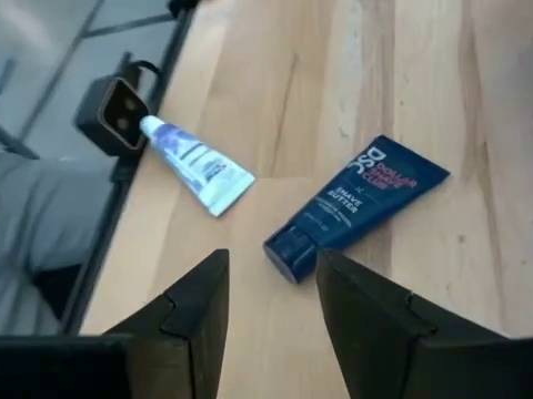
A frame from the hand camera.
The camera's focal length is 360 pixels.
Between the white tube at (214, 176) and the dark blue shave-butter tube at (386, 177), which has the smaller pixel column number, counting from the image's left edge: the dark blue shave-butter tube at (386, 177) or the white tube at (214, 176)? The white tube
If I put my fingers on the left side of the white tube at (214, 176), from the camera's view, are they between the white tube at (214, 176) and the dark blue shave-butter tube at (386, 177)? No
